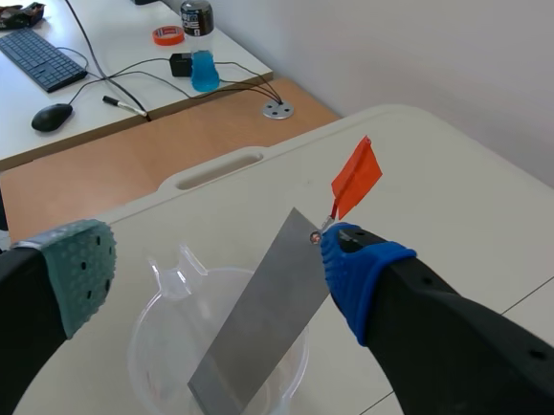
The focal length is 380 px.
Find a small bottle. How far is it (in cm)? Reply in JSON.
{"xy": [200, 33], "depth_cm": 81.2}
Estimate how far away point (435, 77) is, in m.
0.591
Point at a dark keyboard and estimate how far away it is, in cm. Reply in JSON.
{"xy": [51, 69], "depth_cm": 97.8}
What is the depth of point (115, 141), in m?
0.804
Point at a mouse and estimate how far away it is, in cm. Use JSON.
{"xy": [51, 117], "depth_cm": 82.1}
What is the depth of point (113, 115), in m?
0.851
